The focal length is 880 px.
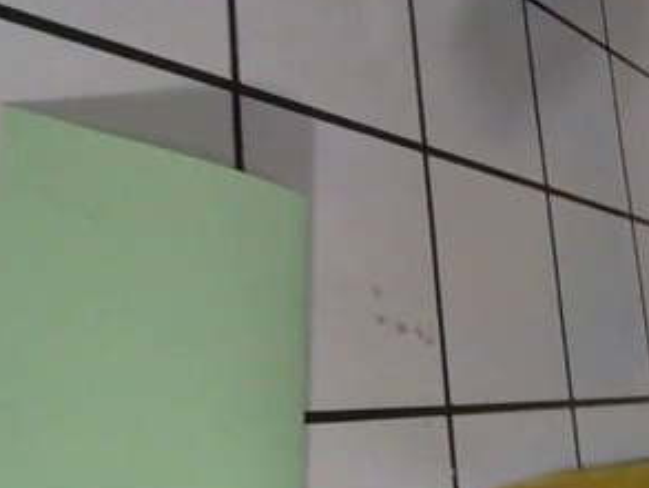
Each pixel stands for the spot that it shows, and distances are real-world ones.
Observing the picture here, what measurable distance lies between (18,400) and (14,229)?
3.9 centimetres

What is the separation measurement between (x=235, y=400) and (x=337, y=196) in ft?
0.276

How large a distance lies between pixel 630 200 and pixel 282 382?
1.001 ft

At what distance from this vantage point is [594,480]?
21.1 centimetres

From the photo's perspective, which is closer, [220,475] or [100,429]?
[100,429]

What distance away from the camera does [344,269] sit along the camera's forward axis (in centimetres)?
29.1

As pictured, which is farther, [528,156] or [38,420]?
[528,156]

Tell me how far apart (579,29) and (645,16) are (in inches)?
4.55

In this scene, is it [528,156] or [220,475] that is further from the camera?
[528,156]

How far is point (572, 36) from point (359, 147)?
0.719 feet

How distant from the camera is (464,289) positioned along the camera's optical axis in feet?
1.131

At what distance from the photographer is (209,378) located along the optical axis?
9.39 inches

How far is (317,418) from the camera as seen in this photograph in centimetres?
26.8

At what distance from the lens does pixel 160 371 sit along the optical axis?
0.743 ft

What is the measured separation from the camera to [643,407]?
454mm

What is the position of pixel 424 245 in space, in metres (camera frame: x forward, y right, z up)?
(0.329, 0.037, -0.001)

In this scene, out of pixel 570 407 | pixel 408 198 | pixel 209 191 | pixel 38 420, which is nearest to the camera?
pixel 38 420

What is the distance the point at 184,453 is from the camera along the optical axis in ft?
0.745

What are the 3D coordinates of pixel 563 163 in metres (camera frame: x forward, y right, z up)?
(0.436, 0.118, 0.040)

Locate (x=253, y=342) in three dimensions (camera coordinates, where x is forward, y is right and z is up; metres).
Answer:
(0.253, -0.021, -0.029)

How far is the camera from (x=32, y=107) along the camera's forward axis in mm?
212

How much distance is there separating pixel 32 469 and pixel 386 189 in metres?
0.167

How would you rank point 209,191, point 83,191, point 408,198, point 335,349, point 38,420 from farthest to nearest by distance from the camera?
point 408,198
point 335,349
point 209,191
point 83,191
point 38,420
